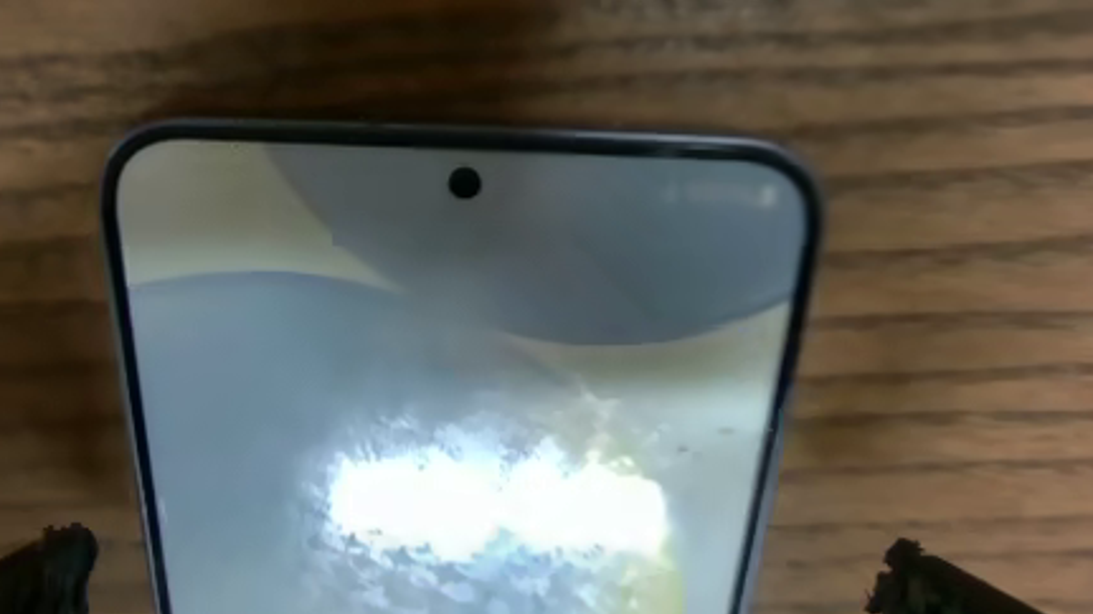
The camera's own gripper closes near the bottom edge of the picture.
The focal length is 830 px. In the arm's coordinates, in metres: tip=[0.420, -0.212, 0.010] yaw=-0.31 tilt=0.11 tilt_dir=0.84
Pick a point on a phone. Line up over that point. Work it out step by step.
Phone: pixel (455, 424)
Going straight down, the gripper lands at: (486, 547)
Gap right in the image ≈ -0.005 m
Gap up in the image ≈ 0.017 m
Image right, in the arm's axes = (cos(yaw), sin(yaw)) = (cos(-0.31), sin(-0.31)) = (0.952, -0.305)
Image up, in the arm's axes = (-sin(yaw), cos(yaw)) = (0.305, 0.952)
Move = gap right × image right + gap up × image up = -0.005 × (0.952, -0.305) + 0.017 × (0.305, 0.952) = (0.000, 0.018) m
Goal = tip + move = (0.420, -0.212) + (0.000, 0.018) = (0.420, -0.194) m
Distance to move = √(0.000² + 0.018²) = 0.018 m
Already lined up (within 0.02 m)? 0.018 < 0.02, so yes
